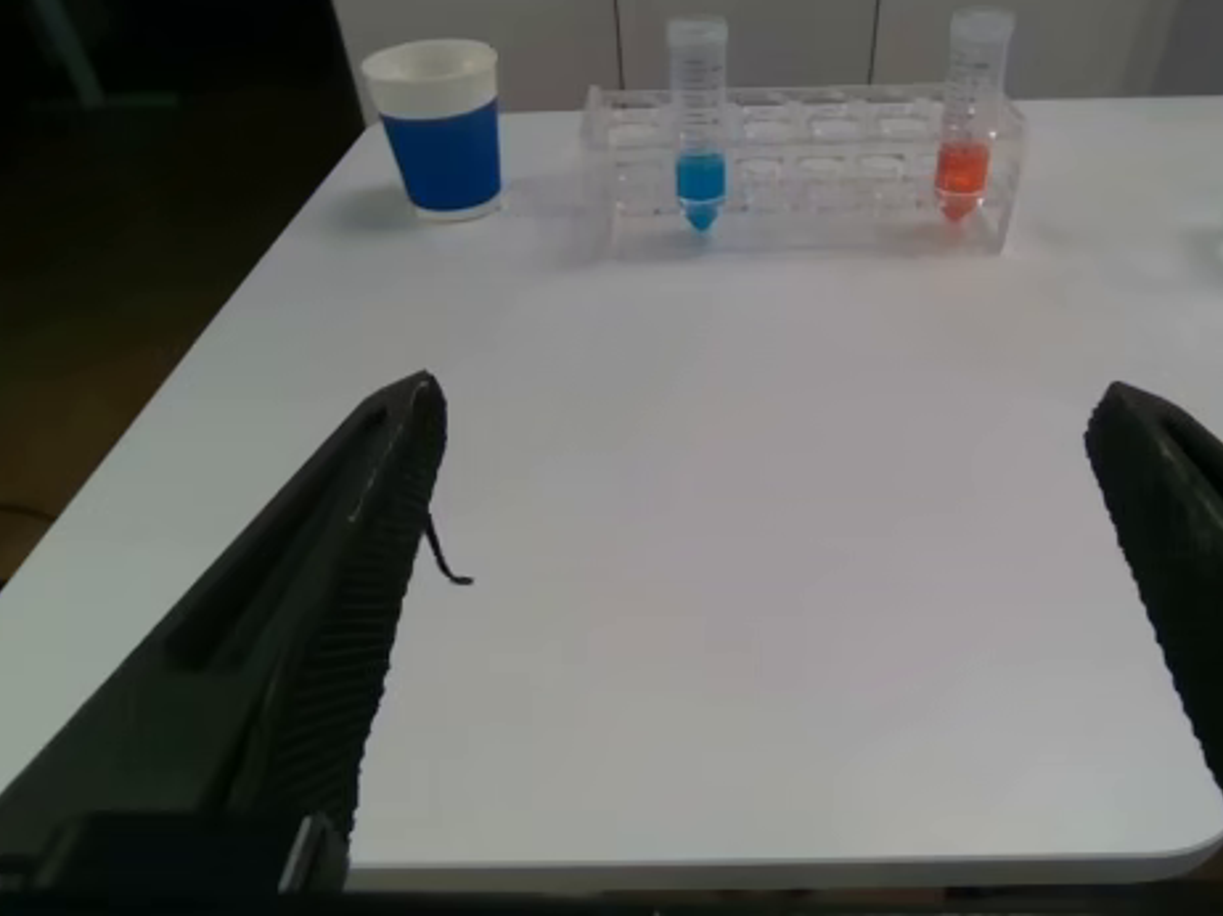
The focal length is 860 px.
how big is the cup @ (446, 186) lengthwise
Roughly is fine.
~11 cm
